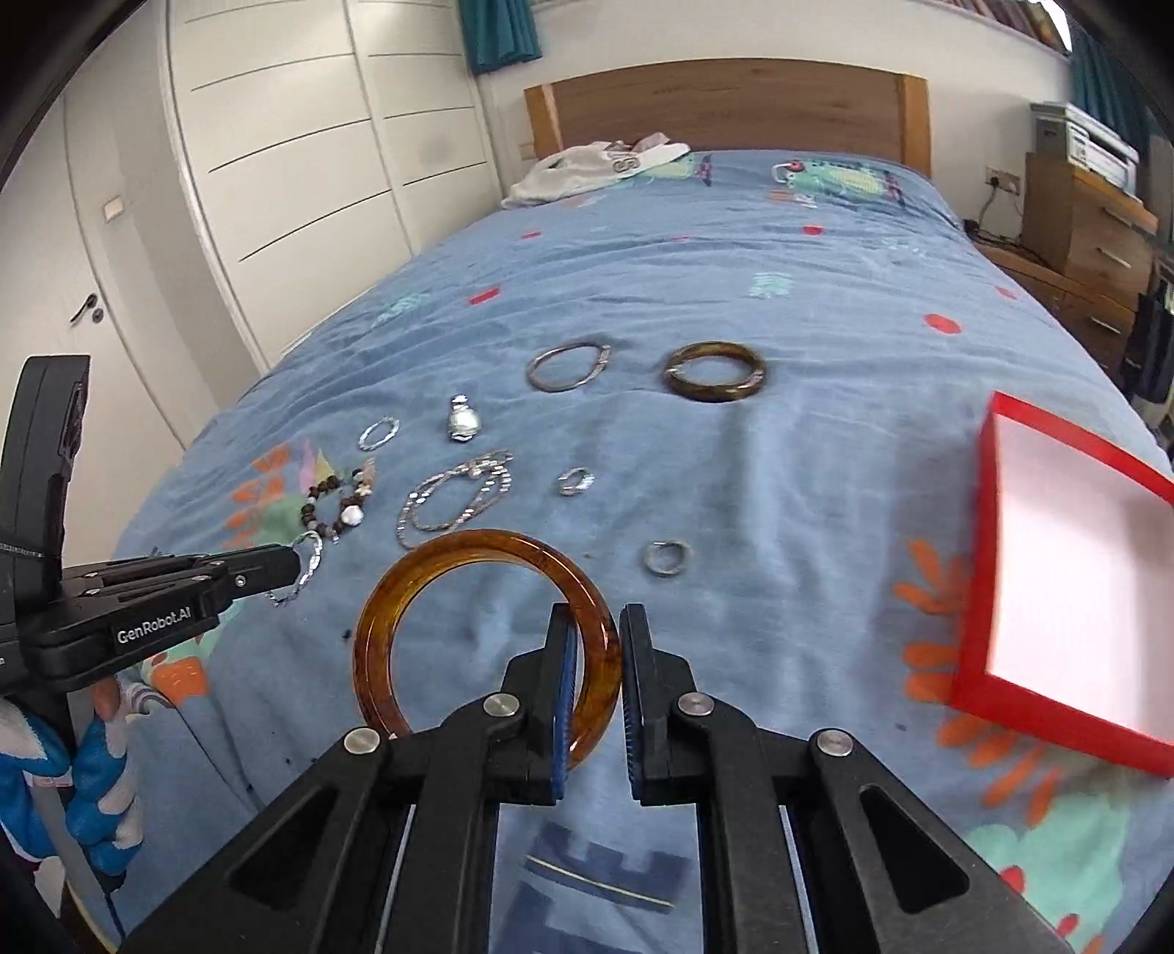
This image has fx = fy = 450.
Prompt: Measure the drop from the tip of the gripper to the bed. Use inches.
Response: 2.4

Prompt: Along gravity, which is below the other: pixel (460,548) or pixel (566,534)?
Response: pixel (566,534)

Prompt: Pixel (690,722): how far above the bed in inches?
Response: 3.8

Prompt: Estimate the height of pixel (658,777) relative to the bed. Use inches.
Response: 3.9

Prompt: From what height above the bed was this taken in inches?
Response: 7.0

